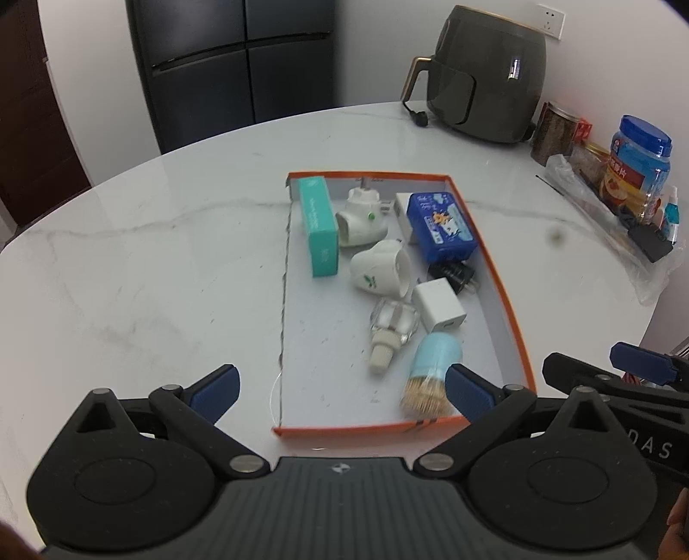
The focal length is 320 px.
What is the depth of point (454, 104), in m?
0.56
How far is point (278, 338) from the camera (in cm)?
31.9
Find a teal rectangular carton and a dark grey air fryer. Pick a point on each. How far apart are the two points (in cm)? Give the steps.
Teal rectangular carton: pixel (317, 210), depth ≈ 32.7 cm
Dark grey air fryer: pixel (486, 66), depth ≈ 46.6 cm
Offset across the image ≈ 47.1 cm
Depth offset = 46.6 - 32.7 = 13.9 cm
Straight-line distance = sqrt(offset across the image^2 + depth offset^2) = sqrt(47.1^2 + 13.9^2) = 49.1 cm
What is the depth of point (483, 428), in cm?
7.1
